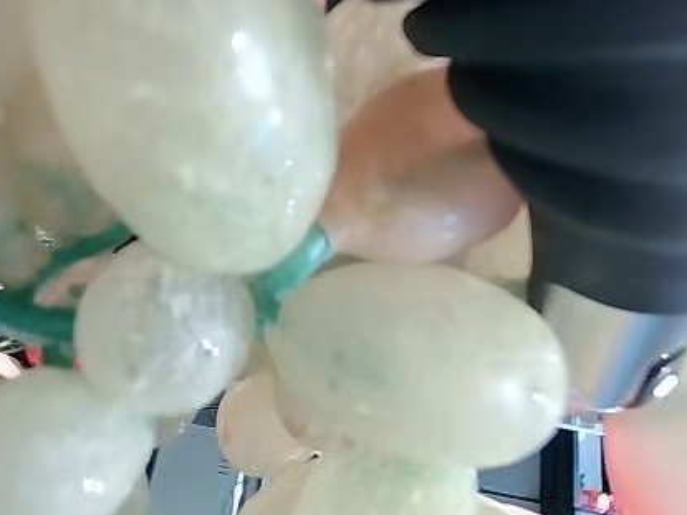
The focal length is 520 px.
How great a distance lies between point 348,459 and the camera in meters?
0.074

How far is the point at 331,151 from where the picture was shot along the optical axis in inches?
2.59

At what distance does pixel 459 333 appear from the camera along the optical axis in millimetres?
69

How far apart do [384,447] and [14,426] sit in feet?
0.165

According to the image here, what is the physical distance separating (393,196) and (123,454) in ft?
0.171

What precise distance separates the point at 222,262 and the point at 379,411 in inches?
1.15

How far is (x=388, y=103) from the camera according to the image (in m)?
0.071

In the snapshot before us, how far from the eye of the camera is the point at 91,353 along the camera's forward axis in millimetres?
64

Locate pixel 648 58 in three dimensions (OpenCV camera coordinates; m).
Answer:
(0.025, -0.017, 0.048)

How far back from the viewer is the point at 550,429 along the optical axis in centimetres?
7.5

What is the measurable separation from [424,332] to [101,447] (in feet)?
0.154

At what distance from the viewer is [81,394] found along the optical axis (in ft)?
0.223

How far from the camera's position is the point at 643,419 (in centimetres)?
9.5

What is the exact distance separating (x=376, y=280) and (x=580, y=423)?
0.155 feet

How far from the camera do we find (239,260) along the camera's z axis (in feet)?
0.207

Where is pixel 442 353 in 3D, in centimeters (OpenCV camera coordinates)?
(1.3, 1.3, 6.8)

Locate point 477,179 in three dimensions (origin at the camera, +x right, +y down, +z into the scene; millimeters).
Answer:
(16, -10, 68)

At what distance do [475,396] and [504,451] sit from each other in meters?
0.010
